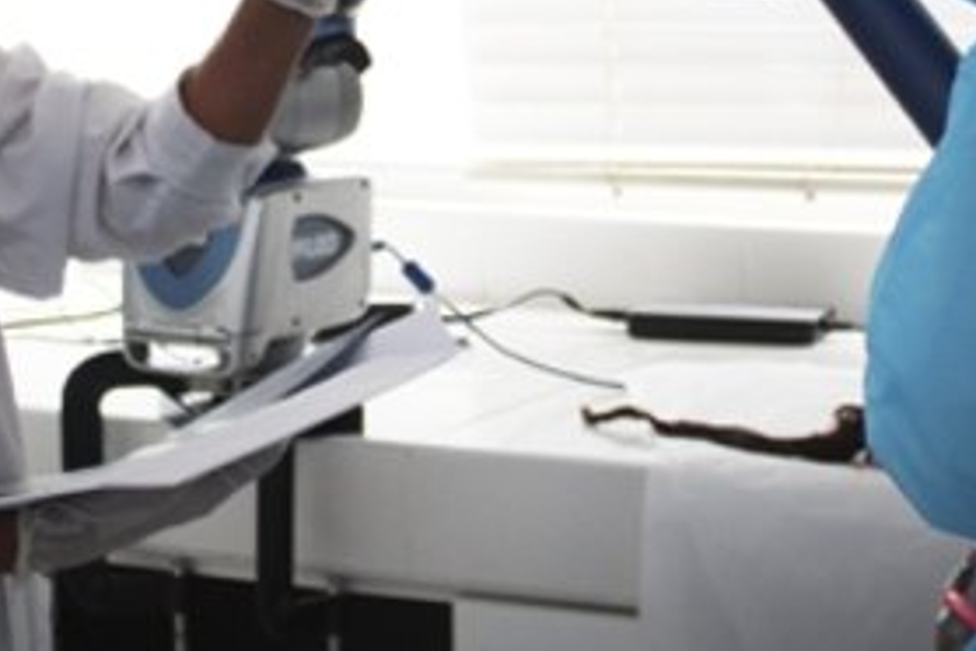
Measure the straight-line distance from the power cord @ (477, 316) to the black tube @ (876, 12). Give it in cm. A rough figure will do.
75
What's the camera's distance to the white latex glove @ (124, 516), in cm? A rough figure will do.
178
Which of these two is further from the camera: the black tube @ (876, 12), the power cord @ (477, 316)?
power cord
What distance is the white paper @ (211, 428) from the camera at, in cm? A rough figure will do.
180
